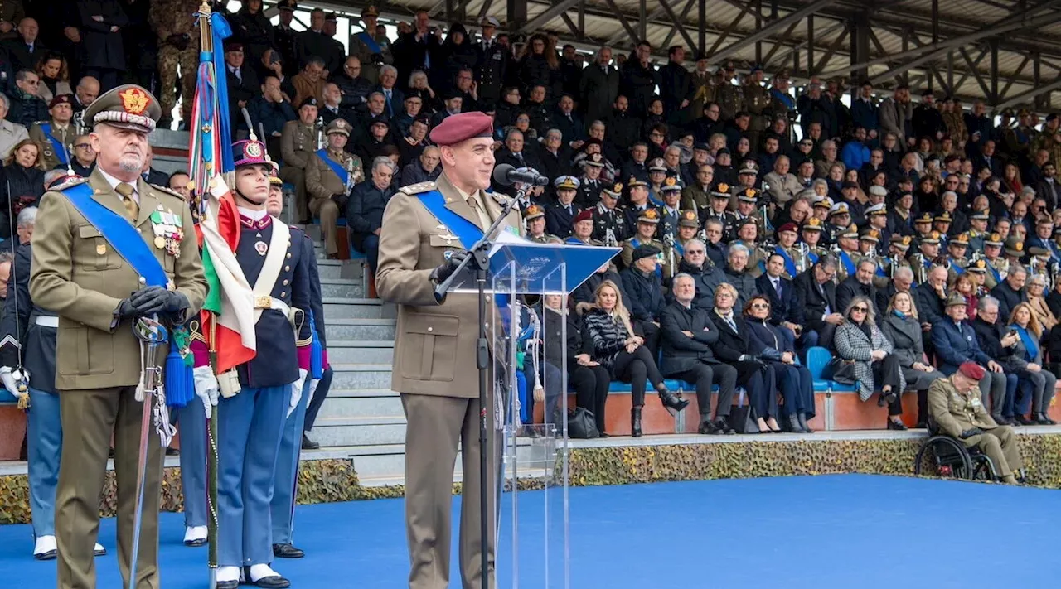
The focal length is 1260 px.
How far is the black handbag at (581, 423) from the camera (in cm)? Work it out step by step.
Opposite edges: (567, 431), (599, 431)
Physical span ≈ 23.2 cm
Span in the image = 599 - 567 = 32 px
Distance = focal length * physical span / span in the image = 1260 * 23.2 / 32 = 913.5 cm
